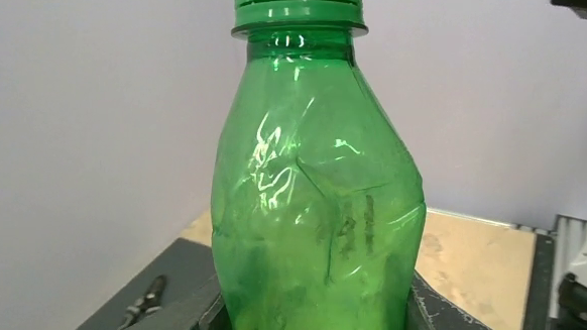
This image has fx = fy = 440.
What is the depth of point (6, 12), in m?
0.552
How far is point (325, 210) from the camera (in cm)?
9.3
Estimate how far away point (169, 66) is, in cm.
81.2
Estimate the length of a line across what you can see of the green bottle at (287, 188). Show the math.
Real span ≈ 4.9 cm
Opposite edges: (212, 188), (422, 188)
Span in pixels = 422 - 212 = 210 px
